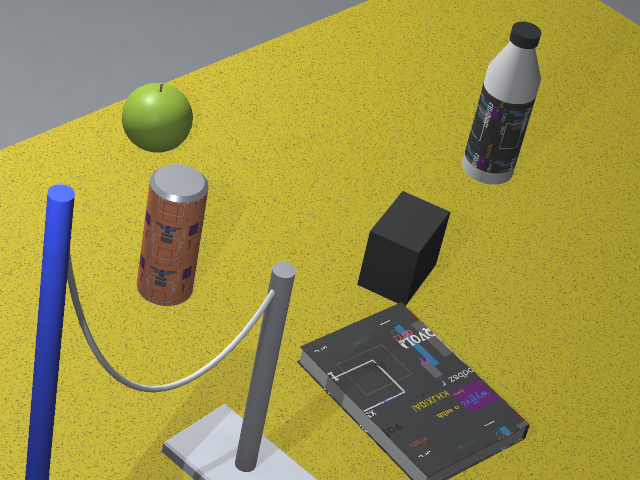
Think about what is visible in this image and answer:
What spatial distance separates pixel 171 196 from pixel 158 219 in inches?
1.19

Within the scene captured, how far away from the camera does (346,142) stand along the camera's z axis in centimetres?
186.6

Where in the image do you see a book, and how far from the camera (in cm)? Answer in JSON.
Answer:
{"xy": [412, 394], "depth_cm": 156.6}

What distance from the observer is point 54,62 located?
3490 millimetres

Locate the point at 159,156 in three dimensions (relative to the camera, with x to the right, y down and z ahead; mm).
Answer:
(-165, -86, 1797)

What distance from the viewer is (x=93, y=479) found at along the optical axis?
1457 millimetres

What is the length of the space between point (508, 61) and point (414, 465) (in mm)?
469

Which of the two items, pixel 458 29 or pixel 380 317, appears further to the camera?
pixel 458 29

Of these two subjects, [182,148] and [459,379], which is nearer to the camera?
[459,379]

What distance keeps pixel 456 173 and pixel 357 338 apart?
0.32 meters

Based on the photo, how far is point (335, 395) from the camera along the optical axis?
1.57m

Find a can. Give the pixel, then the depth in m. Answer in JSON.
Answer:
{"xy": [172, 234], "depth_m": 1.567}

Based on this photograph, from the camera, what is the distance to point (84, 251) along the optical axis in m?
1.67

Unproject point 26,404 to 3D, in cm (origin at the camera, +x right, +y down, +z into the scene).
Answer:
(-25.4, 14.2, 150.9)

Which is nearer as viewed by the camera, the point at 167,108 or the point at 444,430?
the point at 444,430

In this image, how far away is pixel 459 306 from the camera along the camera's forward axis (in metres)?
1.70

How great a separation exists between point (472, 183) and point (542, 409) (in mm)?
326

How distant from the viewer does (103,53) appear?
3540 millimetres

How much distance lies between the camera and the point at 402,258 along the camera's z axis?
64.97 inches
